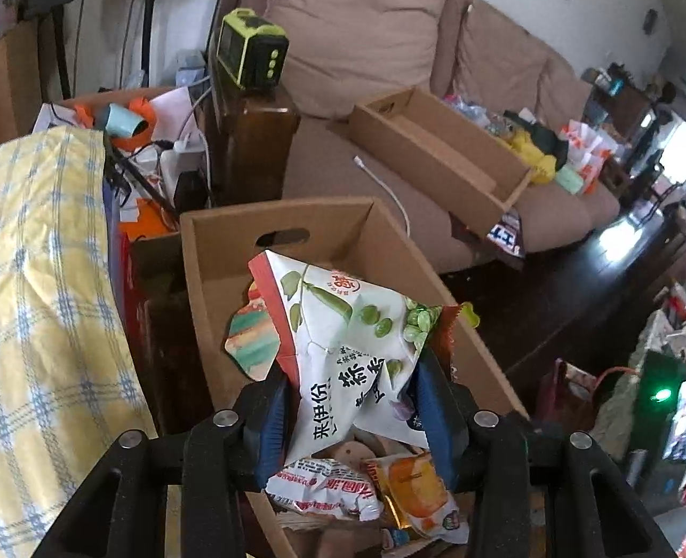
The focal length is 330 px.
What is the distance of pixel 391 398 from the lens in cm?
9.5

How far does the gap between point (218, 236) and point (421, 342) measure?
29.1 cm

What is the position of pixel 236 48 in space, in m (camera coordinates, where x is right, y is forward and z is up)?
(-0.141, 0.334, 0.297)

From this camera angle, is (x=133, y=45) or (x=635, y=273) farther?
(x=635, y=273)

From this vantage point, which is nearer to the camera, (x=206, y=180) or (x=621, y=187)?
(x=206, y=180)

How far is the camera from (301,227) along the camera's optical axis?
385 millimetres

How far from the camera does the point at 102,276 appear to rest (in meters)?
0.16

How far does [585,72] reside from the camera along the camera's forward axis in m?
1.52

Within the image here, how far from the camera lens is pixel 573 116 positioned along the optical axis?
1.25 metres

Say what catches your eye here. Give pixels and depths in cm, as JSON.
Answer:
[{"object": "open cardboard box", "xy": [208, 269], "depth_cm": 36.7}, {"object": "green-pea snack packet", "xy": [351, 349], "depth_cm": 9.3}]

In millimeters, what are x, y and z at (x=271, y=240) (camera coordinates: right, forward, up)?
(-85, 384, 45)

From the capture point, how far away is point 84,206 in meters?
0.17

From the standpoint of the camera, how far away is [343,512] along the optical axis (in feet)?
0.61

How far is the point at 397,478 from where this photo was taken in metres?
0.21

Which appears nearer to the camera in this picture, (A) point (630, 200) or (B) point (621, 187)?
(B) point (621, 187)

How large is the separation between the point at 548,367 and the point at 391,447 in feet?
3.24

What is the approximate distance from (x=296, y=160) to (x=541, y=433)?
57.4cm

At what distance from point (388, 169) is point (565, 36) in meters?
1.82
